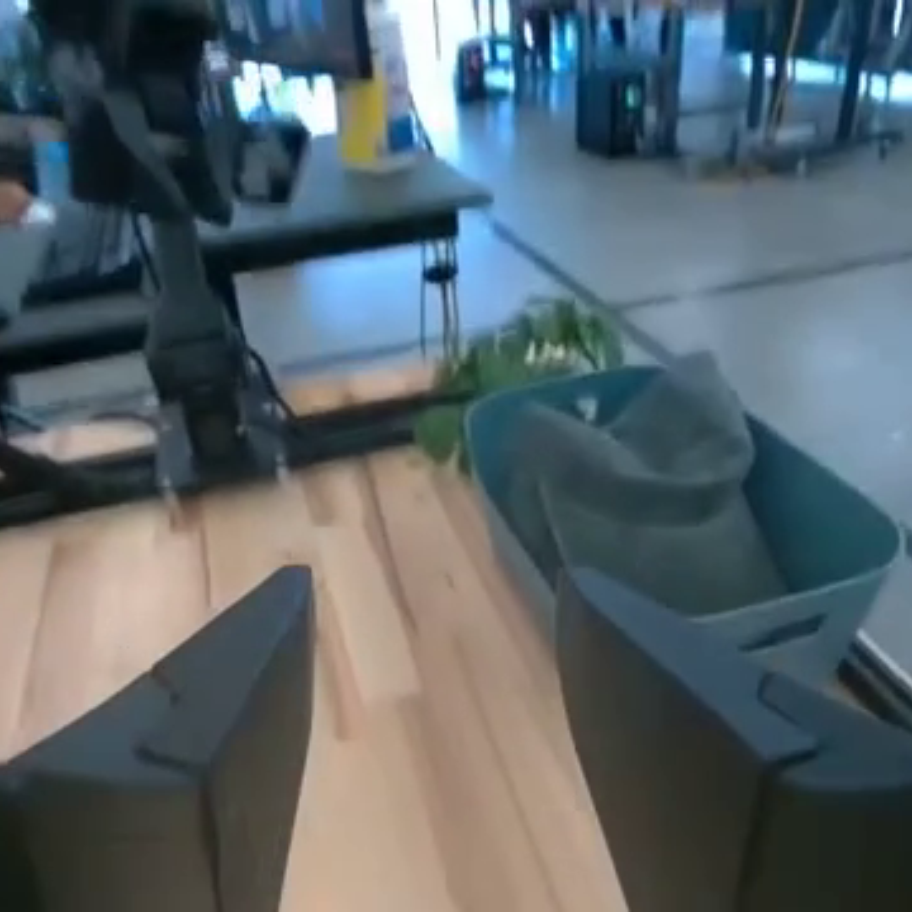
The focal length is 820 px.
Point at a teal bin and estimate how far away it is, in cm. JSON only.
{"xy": [832, 533], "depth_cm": 50.1}
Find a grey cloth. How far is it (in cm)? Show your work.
Location: (629, 507)
Edges: (520, 536), (745, 474)
Size in pixels = √((745 − 520)² + (536 − 474)²) = 233 px
Actual size ≈ 14.9 cm
Distance = focal length × actual size / size in pixels = 820 × 14.9 / 233 = 52.4 cm
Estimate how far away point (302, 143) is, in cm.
50.8
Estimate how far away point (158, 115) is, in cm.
44.7
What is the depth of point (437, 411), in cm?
76.0
